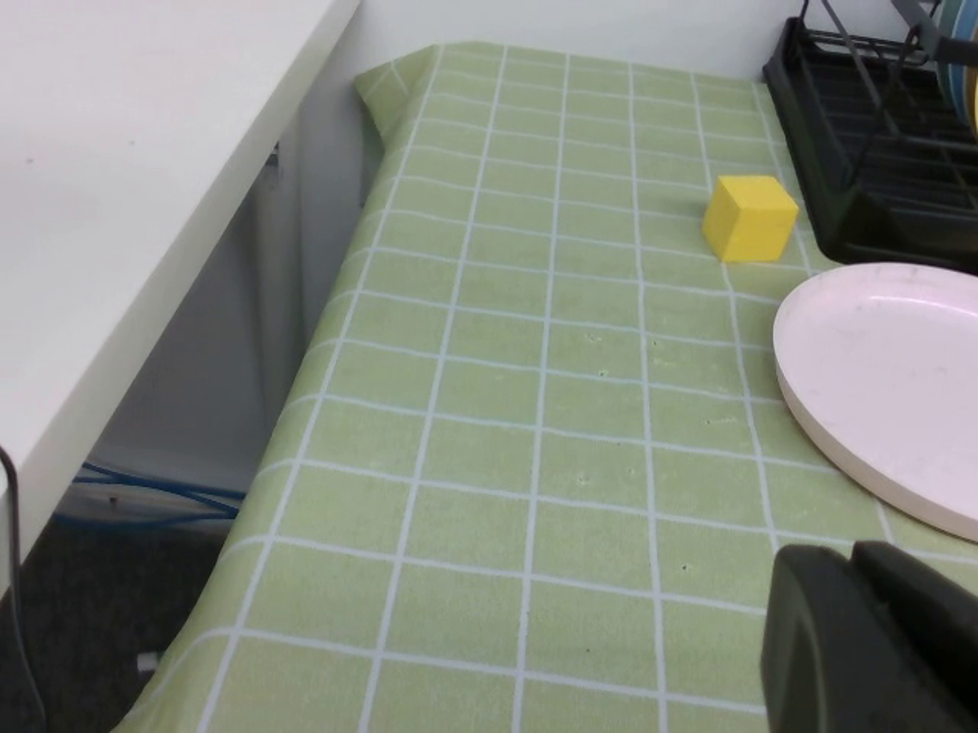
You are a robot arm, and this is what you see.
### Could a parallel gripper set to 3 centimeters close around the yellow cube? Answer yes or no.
no

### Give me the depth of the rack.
61.1 centimeters

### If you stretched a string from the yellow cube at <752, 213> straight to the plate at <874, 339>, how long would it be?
9.7 centimeters

